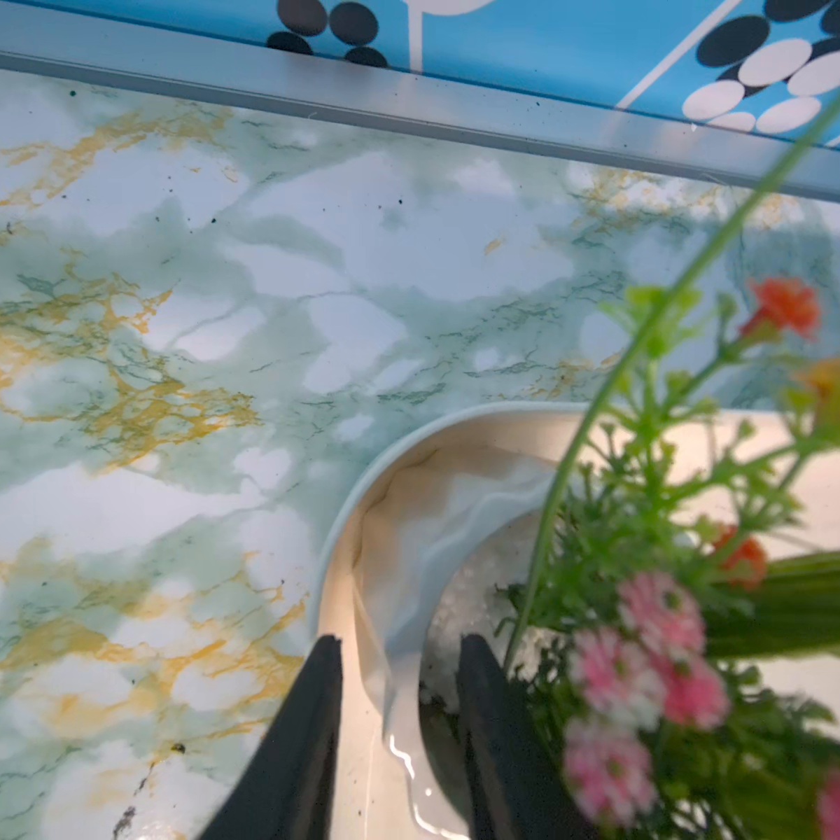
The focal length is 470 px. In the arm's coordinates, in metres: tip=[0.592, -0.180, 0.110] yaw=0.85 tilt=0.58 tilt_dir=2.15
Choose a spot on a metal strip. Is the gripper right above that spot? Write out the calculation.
Metal strip: at (30, 39)
Where the gripper would land: (351, 557)
Gap right in the image ≈ -0.122 m
Gap up in the image ≈ 0.182 m
Image right, in the arm's axes = (cos(yaw), sin(yaw)) = (cos(0.85), sin(0.85)) = (0.660, 0.751)
Image up, in the arm's axes = (-sin(yaw), cos(yaw)) = (-0.751, 0.660)
Move = gap right × image right + gap up × image up = -0.122 × (0.660, 0.751) + 0.182 × (-0.751, 0.660) = (-0.217, 0.028) m
New position = tip + move = (0.592, -0.180) + (-0.217, 0.028) = (0.375, -0.152) m
Length of the move = √((-0.217)² + 0.028²) = 0.219 m
Lined up (within 0.02 m)? 0.219 ≥ 0.02, so no
